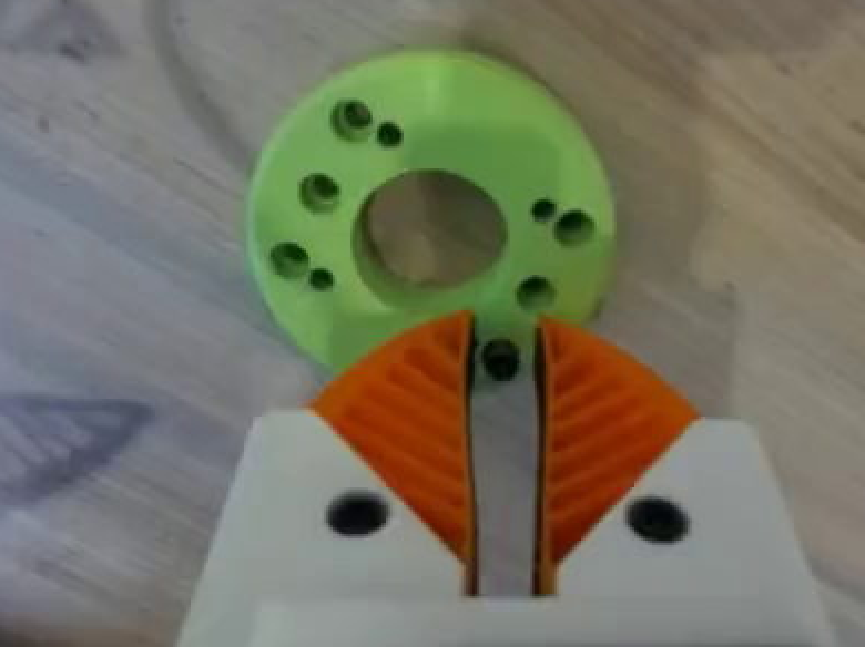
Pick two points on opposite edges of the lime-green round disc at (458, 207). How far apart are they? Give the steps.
Actual size: about 8.8 cm
Endpoints: (248, 213), (612, 204)
Size in pixels = sqrt((612 - 248)^2 + (213 - 204)^2) = 364 px
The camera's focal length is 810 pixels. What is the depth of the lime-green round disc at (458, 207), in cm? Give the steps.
Distance from the camera = focal length * actual size / size in pixels = 810 * 8.8 / 364 = 19.6 cm
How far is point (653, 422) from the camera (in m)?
0.16
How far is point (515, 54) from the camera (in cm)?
20.0
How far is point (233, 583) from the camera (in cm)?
12.1
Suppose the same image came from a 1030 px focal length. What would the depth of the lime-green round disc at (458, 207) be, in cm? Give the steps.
Distance from the camera = focal length * actual size / size in pixels = 1030 * 8.8 / 364 = 24.9 cm
